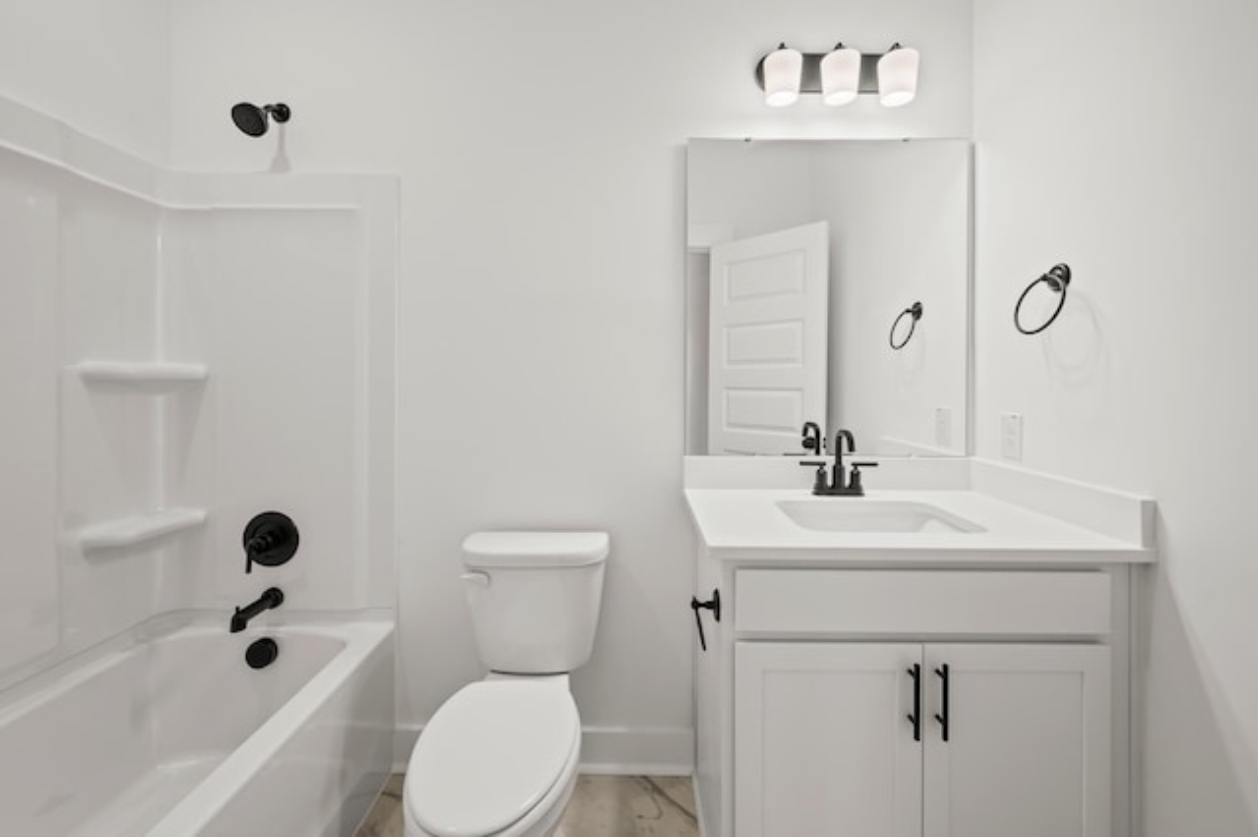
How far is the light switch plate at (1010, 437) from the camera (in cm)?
169.7
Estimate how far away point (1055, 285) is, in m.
1.45
